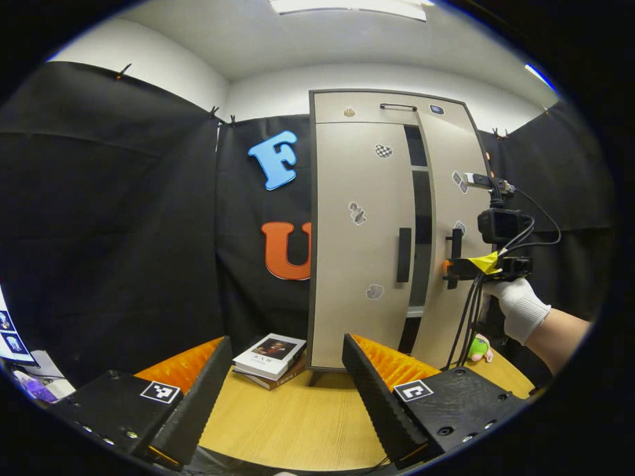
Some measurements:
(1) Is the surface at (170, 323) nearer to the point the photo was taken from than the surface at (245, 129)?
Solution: yes
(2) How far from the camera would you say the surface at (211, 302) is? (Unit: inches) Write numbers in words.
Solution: thirty-six inches
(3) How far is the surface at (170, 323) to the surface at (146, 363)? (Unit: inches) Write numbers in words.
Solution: ten inches
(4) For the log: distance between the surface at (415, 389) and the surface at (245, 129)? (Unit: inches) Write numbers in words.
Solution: fifty-two inches
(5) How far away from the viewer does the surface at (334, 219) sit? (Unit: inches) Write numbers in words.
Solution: twenty-one inches
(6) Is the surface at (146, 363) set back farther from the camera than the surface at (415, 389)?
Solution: yes
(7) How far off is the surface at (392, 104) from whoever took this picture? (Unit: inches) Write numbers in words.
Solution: twenty inches
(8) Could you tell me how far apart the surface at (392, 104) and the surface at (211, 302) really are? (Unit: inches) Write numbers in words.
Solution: forty-five inches
